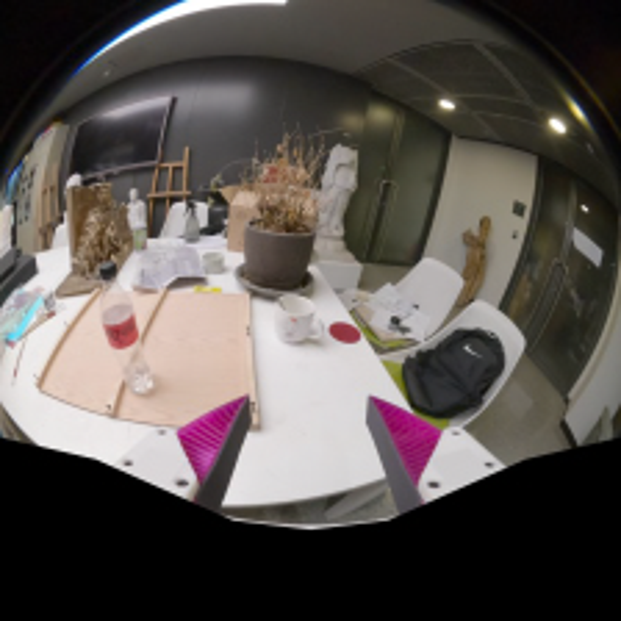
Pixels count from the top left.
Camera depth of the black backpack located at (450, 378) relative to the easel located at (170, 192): closer.
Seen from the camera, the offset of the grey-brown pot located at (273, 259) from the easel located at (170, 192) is 54.2 in right, 42.6 in down and 52.1 in back.
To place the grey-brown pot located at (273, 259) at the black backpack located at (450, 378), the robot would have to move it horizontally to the right in the image.
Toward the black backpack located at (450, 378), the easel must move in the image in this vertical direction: down.
